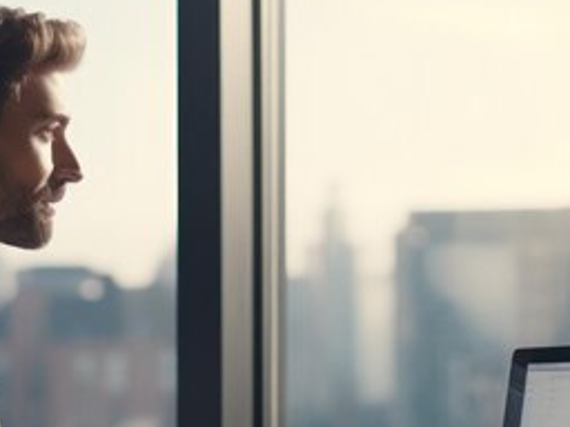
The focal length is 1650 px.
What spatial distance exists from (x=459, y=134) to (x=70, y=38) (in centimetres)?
74

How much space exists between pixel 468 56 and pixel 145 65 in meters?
0.52

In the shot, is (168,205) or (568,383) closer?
(568,383)

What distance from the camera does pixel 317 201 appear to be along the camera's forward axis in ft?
8.27

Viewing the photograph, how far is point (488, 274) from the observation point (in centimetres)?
261

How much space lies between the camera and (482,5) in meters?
2.66

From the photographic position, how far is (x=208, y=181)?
2383 mm

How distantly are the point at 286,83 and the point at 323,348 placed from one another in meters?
0.41

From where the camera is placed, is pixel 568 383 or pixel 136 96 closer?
pixel 568 383

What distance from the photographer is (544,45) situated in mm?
2709

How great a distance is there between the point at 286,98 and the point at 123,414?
54cm

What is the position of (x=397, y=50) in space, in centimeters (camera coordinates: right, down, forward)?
(18, -25, 259)

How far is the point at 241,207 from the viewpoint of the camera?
2399 millimetres

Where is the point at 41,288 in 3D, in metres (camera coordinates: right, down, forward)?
(-0.37, 0.11, 2.51)

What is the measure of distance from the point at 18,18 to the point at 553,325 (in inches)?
41.1

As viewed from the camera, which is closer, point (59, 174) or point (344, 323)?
point (59, 174)

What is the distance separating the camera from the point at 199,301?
2377 mm

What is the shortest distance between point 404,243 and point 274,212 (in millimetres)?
226

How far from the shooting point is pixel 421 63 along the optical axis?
2.60 m

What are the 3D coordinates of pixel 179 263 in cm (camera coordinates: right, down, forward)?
(-15, 7, 240)

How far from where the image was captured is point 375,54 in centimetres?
257
